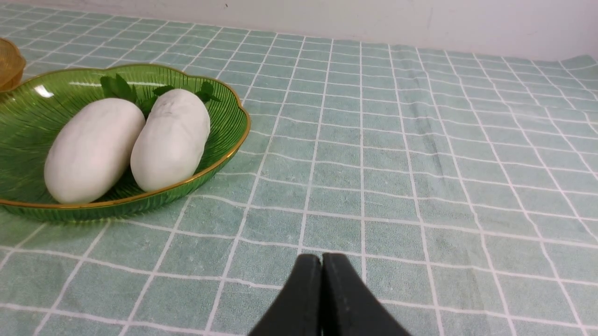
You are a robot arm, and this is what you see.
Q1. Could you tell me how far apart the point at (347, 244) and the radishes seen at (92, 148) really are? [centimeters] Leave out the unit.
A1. 21.3

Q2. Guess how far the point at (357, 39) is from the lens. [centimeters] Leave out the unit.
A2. 73.3

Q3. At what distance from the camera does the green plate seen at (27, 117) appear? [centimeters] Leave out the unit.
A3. 41.4

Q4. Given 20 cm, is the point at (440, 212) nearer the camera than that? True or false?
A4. false

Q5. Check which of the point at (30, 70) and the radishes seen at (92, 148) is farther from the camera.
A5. point at (30, 70)

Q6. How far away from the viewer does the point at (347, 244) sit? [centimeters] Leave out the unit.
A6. 33.2

